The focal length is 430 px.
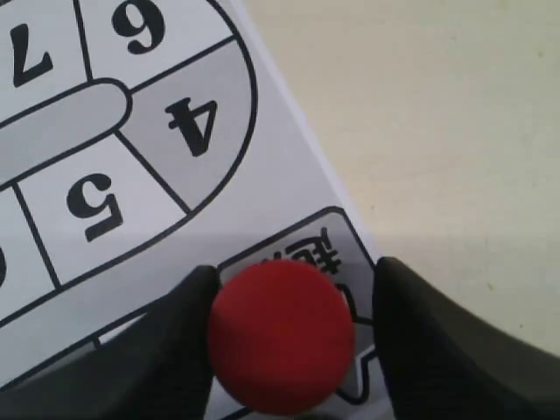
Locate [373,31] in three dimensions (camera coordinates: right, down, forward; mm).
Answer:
(36, -61, 166)

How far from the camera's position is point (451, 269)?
5.89 inches

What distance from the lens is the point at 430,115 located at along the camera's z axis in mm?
159

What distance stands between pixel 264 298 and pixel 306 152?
75 mm

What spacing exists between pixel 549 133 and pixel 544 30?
0.040 m

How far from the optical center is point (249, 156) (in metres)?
0.161

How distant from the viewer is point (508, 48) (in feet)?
0.527

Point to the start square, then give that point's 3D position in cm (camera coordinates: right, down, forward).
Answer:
(328, 241), at (1.8, 1.7, 15.4)

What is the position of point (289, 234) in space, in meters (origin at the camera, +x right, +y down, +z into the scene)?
(0.004, 0.015, 0.155)

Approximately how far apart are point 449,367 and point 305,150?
10.1 centimetres

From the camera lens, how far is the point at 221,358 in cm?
9.6

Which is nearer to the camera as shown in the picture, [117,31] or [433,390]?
[433,390]

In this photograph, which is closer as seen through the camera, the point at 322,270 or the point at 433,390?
the point at 433,390

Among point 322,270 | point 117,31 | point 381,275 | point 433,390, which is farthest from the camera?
point 117,31

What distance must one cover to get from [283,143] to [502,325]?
0.097 metres

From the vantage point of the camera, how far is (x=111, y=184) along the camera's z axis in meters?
0.163

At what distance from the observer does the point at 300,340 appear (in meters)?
0.095

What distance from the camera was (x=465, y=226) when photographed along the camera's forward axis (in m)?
0.152
